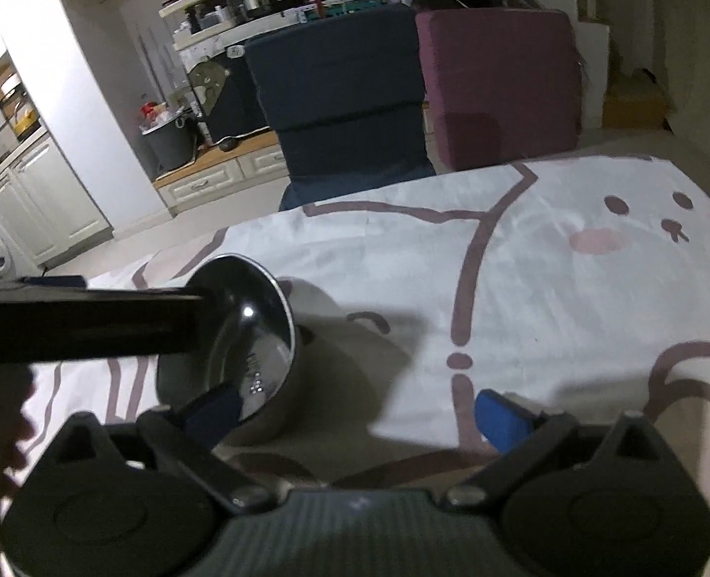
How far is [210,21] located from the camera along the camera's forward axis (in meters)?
1.29

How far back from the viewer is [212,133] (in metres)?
1.72

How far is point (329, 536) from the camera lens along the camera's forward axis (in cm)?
4.5

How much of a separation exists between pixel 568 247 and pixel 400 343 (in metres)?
0.14

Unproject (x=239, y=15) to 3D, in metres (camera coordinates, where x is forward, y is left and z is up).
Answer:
(1.306, 0.545, 1.299)

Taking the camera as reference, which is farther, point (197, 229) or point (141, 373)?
point (197, 229)

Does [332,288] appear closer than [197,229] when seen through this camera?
Yes

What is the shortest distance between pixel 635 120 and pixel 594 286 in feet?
8.11

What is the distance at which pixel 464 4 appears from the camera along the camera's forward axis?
120.6 cm

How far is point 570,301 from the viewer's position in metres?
0.20

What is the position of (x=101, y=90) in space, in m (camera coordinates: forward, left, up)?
(1.295, 1.268, 1.014)

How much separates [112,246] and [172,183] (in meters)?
0.64

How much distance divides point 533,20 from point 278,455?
5.826 feet

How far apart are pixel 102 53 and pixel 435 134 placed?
1.79 metres

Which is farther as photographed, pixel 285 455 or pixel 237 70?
pixel 237 70

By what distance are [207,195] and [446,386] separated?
2.00 metres

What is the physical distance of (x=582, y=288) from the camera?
0.20 meters

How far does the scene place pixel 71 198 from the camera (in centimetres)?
171.1

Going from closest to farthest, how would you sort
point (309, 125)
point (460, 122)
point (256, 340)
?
1. point (256, 340)
2. point (309, 125)
3. point (460, 122)

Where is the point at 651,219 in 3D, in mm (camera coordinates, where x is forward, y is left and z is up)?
(227, -248, 62)

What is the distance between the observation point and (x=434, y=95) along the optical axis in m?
1.39

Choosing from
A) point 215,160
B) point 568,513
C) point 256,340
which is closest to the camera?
point 568,513

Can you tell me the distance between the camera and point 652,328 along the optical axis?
17.3 centimetres
